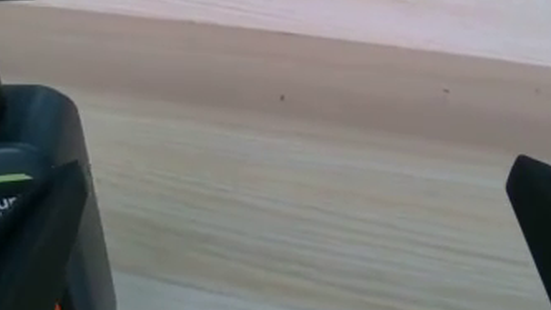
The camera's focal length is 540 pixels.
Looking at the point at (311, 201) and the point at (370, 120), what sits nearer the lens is the point at (311, 201).
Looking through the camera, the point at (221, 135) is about 33 centimeters away.
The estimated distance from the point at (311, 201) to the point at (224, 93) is 13 centimeters.
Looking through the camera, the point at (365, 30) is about 44 centimeters away.
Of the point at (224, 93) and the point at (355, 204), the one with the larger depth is the point at (224, 93).
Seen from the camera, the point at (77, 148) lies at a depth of 16 centimeters.
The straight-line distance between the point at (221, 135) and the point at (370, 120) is 9 centimeters.
